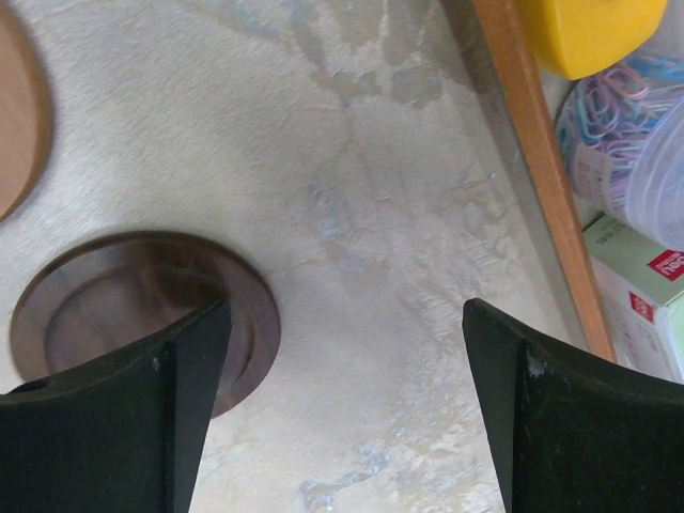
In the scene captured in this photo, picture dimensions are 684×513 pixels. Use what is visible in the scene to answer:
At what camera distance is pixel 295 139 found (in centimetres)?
13.9

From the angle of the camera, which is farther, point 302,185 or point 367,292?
point 367,292

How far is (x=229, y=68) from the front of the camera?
12.3cm

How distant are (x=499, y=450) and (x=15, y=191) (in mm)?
151

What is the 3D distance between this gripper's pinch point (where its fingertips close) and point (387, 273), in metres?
0.036

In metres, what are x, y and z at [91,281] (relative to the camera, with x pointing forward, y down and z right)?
(0.134, 0.006, -0.083)

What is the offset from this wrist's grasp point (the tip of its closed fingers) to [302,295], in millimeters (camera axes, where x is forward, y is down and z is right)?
(21, -2, -18)

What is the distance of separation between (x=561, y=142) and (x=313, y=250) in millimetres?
105

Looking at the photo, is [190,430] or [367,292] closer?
[190,430]

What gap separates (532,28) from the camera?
129mm

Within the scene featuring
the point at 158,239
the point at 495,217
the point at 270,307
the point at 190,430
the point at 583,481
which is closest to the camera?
the point at 583,481

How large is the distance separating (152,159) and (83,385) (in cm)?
7.6

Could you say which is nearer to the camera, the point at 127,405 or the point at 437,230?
the point at 127,405

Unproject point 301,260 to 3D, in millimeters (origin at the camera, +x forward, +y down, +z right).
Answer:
(162, -1, -18)

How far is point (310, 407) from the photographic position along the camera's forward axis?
0.204 meters

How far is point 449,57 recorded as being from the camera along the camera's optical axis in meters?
0.143

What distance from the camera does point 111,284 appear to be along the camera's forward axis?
0.137m

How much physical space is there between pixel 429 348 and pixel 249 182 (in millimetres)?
124

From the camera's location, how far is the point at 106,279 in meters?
0.135

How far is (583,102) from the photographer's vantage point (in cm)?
15.3

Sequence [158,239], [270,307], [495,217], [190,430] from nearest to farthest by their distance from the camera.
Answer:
[190,430] < [158,239] < [270,307] < [495,217]

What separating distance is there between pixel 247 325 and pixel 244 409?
5.1cm

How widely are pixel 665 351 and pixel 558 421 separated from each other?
0.148 metres

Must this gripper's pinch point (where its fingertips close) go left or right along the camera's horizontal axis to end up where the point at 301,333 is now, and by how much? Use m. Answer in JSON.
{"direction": "left", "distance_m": 0.019}

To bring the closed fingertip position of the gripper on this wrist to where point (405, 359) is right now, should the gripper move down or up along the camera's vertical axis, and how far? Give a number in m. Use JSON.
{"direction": "down", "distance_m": 0.033}

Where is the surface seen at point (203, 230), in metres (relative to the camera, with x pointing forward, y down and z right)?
(0.144, -0.011, -0.050)

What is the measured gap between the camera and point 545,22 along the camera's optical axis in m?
0.126
